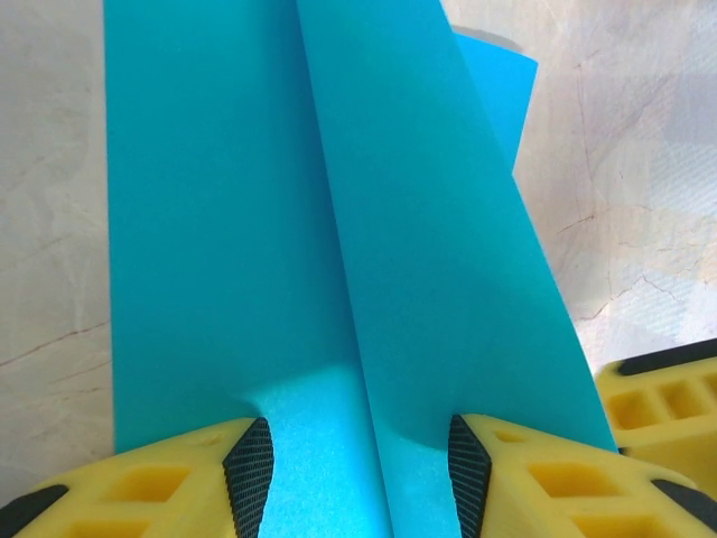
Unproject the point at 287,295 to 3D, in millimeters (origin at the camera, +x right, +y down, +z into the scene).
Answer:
(-12, 5, 83)

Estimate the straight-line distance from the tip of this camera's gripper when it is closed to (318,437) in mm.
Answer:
8

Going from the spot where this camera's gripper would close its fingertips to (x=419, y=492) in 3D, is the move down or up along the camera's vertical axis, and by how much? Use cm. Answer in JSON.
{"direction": "down", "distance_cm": 1.7}

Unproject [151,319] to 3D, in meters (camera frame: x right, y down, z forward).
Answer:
(-0.033, 0.008, 0.071)

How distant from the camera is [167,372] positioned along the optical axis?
0.246 ft

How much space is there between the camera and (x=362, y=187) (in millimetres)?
79

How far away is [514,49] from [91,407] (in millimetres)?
120

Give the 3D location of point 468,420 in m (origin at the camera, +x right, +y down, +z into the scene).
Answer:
(0.022, 0.029, 0.083)

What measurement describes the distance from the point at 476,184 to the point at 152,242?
5.7 cm

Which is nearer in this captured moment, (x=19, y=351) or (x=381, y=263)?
(x=19, y=351)

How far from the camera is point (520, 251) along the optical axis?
85 mm

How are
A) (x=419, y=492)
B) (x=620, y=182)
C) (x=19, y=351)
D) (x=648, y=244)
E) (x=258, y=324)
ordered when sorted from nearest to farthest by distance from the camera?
(x=19, y=351)
(x=258, y=324)
(x=419, y=492)
(x=620, y=182)
(x=648, y=244)

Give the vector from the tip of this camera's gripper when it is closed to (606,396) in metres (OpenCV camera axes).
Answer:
(0.069, -0.001, 0.026)

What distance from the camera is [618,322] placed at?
217mm

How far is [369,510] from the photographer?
0.11 meters

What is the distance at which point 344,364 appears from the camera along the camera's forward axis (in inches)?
3.63

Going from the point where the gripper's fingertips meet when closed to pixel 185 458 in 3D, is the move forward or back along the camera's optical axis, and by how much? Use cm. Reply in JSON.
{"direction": "back", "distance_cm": 2.3}

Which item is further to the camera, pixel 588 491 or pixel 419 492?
pixel 419 492

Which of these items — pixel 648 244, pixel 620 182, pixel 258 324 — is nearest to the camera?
pixel 258 324

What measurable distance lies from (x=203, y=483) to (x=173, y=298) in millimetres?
29

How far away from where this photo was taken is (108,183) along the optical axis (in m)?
0.06

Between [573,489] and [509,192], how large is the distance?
2.05 inches

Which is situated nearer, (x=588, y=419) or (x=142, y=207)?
(x=142, y=207)

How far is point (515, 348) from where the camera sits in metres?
0.09

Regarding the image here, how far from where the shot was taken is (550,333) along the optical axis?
0.285 ft

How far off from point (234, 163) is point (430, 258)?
0.04 meters

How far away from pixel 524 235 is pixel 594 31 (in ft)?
0.29
